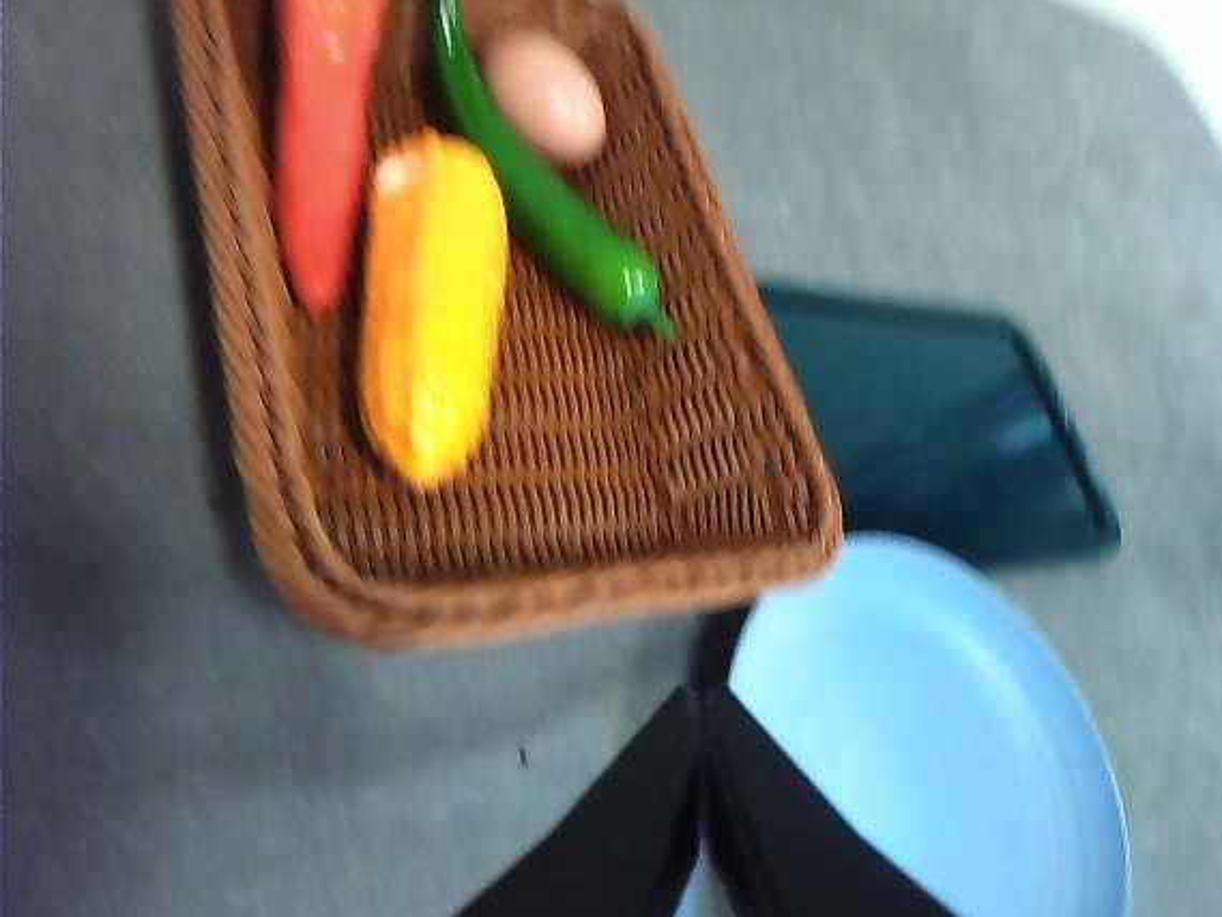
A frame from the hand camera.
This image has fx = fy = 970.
Q: the pale egg at (544,93) broader than 0.08 m
Options: Yes | No
A: No
Q: Tell me how far it is between the red-orange carrot at (325,112) and the brown wicker basket at (711,499).
Options: 0.109 m | 0.191 m | 0.062 m
A: 0.191 m
